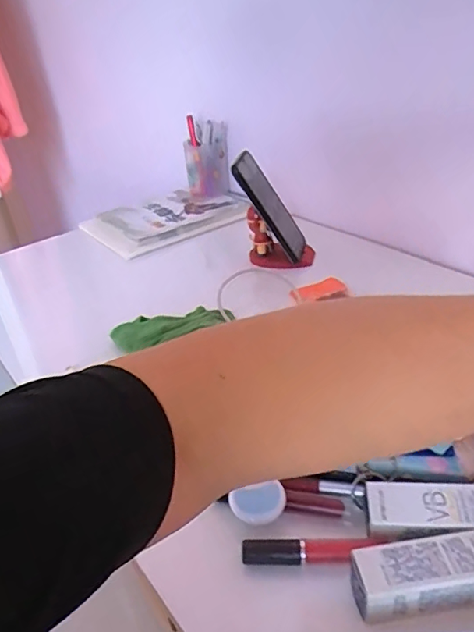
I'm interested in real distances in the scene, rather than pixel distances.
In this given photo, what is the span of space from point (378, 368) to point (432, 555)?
0.167 m

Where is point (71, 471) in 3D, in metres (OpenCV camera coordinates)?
(-0.074, 0.070, 0.225)

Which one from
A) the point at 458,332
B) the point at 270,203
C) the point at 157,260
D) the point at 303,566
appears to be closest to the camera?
the point at 458,332

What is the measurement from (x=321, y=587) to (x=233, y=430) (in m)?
0.182

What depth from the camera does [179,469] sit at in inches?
8.64

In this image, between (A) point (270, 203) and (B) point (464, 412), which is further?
(A) point (270, 203)

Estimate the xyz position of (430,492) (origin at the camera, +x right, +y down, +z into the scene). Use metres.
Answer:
(0.131, 0.120, 0.342)

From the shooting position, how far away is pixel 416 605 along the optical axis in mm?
302

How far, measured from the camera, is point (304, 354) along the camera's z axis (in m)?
0.221

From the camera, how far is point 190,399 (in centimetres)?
22.0

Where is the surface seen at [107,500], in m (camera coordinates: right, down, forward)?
(-0.061, 0.087, 0.238)

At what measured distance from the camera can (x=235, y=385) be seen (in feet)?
0.724

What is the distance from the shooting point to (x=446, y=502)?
336 mm

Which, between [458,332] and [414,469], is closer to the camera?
[458,332]

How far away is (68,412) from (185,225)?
66.4 centimetres

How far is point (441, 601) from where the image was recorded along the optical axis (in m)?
0.301

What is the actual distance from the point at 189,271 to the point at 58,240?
0.851 ft

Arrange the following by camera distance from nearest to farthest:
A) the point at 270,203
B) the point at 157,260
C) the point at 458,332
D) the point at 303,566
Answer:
the point at 458,332, the point at 303,566, the point at 270,203, the point at 157,260

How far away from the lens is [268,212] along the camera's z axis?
0.683 metres

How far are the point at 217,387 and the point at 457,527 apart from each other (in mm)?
211

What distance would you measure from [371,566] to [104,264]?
73.4cm

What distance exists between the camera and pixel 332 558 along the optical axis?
1.105 feet

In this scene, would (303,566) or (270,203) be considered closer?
(303,566)
